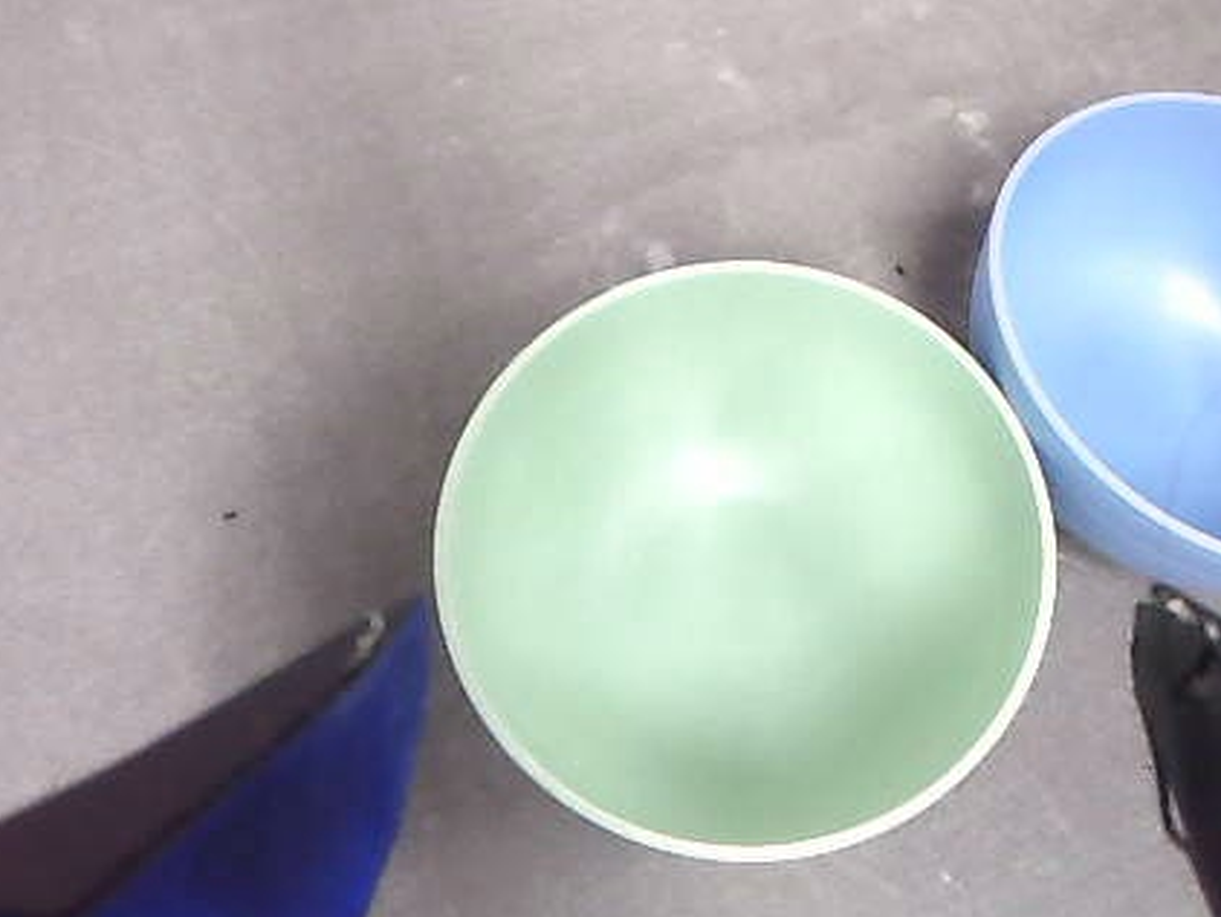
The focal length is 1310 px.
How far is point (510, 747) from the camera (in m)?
0.298
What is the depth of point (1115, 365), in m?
0.431
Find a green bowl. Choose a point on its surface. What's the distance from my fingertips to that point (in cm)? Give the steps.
Where the fingertips would meet: at (785, 634), depth ≈ 13.3 cm
Green bowl: at (739, 556), depth ≈ 39.9 cm
Ahead = object depth - fingertip depth = 39.9 - 13.3 = 26.6 cm
Right of the fingertips ≈ -1.4 cm
Down from the fingertips ≈ 3.0 cm
Distance = sqrt(ahead^2 + right^2 + down^2) = sqrt(26.6^2 + (-1.4)^2 + 3.0^2) = 26.8 cm
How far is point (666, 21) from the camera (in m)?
0.496
